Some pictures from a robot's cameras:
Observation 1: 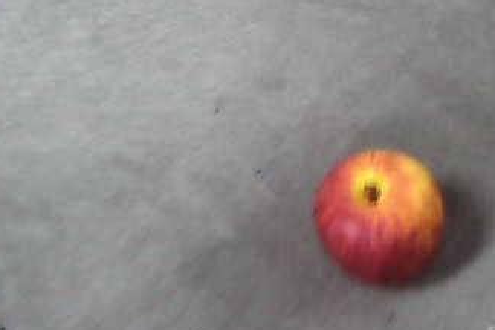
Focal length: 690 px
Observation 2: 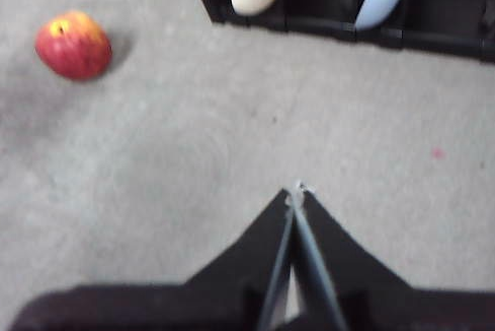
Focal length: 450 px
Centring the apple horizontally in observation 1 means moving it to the left.
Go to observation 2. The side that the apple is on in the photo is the left.
